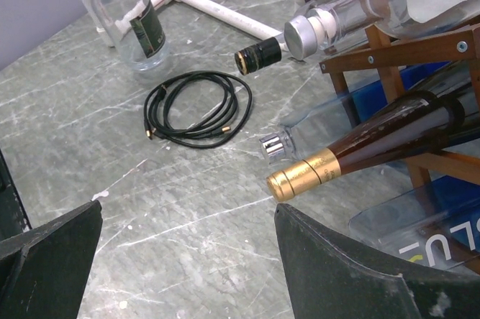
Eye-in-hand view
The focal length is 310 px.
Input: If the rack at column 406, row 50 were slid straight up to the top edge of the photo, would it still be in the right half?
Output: yes
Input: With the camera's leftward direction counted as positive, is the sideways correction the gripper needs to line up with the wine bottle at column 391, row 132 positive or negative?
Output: negative
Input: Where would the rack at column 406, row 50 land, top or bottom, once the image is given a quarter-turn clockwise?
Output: bottom
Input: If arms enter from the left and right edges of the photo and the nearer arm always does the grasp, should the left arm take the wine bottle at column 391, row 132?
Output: no
